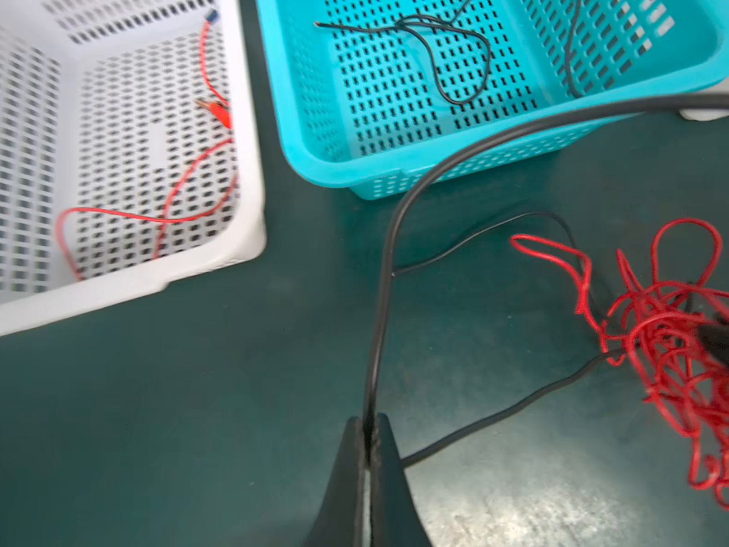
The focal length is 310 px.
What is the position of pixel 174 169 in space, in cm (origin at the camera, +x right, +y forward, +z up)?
(-18.6, 29.5, 9.6)

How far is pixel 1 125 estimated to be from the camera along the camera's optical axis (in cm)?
26.6

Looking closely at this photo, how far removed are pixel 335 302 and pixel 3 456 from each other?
301 mm

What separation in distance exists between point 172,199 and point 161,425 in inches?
7.32

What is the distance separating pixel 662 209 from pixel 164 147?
45.3 cm

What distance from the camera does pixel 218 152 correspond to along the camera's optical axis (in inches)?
11.67

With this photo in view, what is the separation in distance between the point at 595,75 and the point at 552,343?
19.7 cm

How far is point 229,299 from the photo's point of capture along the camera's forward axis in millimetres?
269

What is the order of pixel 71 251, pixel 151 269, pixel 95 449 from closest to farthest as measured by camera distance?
pixel 151 269 → pixel 95 449 → pixel 71 251

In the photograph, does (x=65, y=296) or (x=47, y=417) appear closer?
(x=65, y=296)

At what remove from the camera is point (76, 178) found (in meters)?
0.304

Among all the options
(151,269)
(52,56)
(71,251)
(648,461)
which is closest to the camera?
(151,269)

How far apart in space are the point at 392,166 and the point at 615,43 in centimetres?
20.1

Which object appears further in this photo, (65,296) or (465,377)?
(465,377)

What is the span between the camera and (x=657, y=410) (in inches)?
8.67

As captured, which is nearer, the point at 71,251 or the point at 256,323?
the point at 256,323

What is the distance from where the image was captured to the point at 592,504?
0.212m

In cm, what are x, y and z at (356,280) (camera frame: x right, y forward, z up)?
(-0.7, 26.2, -0.5)

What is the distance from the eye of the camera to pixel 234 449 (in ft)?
0.794

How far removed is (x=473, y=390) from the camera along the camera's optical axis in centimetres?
23.5

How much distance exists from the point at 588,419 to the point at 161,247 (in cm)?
37.3

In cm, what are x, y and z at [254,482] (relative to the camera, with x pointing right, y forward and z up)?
(-8.3, 23.6, -14.7)

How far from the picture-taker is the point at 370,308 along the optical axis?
0.256 m
